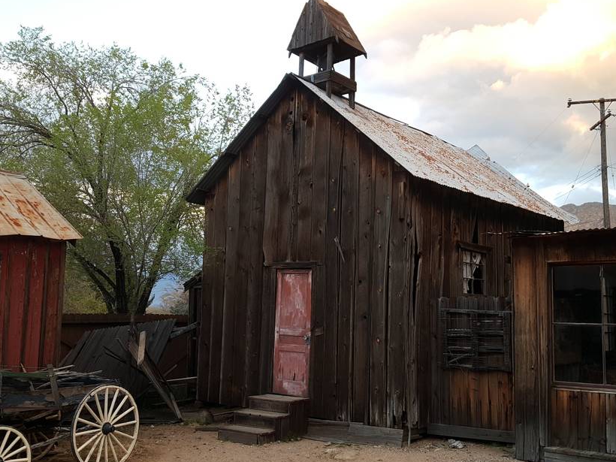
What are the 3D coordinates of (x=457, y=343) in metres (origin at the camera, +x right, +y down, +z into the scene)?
(2.49, 1.87, 10.89)

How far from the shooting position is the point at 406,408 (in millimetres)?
10740

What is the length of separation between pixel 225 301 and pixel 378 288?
143 inches

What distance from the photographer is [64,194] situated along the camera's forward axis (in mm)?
15041

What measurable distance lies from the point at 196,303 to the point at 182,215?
2481 mm

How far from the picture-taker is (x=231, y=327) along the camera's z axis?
13.3 meters

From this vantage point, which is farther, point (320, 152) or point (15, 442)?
point (320, 152)

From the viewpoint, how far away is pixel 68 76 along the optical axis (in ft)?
57.6

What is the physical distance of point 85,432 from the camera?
333 inches

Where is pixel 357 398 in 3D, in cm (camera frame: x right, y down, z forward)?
(85, 288, 1125)

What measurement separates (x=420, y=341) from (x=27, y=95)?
1233cm

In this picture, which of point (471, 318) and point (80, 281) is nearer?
point (471, 318)

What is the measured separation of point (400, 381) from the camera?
10778mm

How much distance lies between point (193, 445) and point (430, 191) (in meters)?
5.99

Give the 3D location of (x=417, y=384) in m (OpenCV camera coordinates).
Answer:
(1.81, 2.54, 10.87)

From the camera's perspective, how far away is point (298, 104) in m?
12.9

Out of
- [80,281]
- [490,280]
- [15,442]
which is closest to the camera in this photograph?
[15,442]

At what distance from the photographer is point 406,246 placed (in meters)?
11.1

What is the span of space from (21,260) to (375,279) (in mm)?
5776

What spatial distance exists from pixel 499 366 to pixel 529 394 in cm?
82

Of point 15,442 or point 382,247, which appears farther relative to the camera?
point 382,247

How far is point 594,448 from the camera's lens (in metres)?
8.93

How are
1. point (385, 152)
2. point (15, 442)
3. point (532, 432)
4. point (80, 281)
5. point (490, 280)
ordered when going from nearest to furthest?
point (15, 442), point (532, 432), point (385, 152), point (490, 280), point (80, 281)
